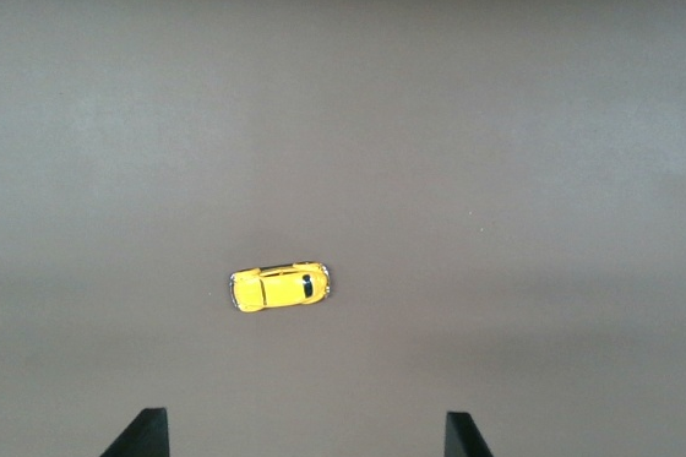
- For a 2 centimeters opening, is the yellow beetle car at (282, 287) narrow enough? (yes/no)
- No.
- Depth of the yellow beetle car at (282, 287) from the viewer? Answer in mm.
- 514 millimeters.
